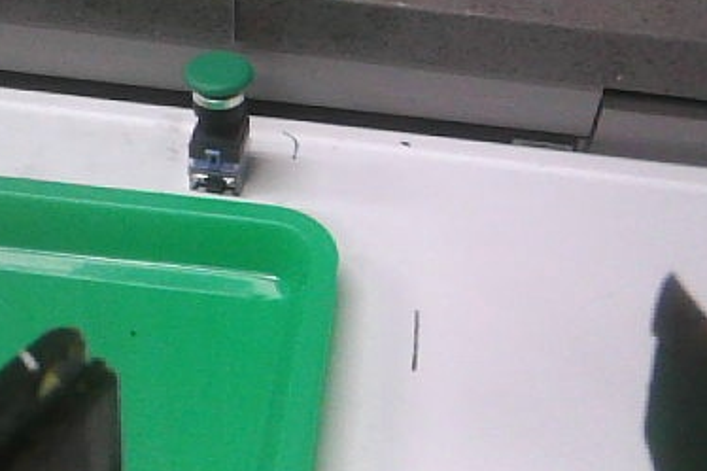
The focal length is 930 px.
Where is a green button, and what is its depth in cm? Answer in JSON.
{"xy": [218, 74], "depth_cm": 50.3}
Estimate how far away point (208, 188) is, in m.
0.54
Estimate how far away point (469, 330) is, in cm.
46.9
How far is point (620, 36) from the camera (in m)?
0.53
